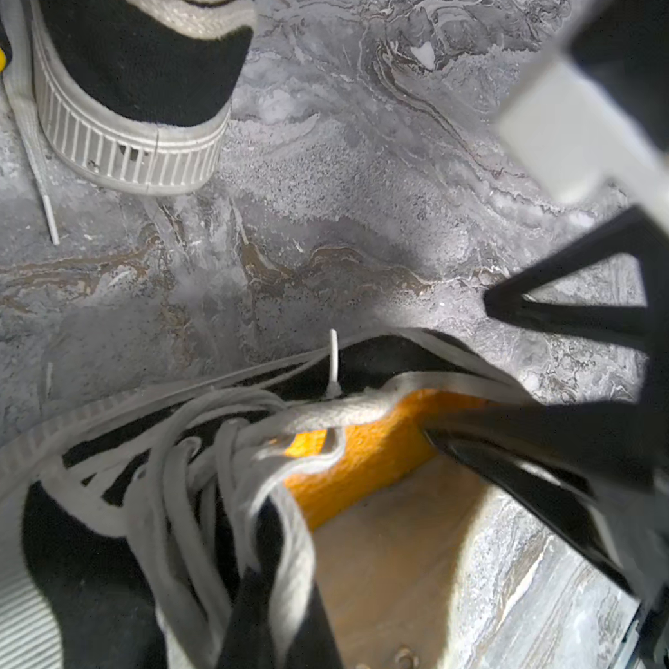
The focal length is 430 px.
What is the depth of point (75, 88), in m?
0.146
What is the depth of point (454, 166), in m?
0.286
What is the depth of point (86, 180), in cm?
17.3
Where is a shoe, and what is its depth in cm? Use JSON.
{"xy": [136, 49], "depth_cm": 13.3}
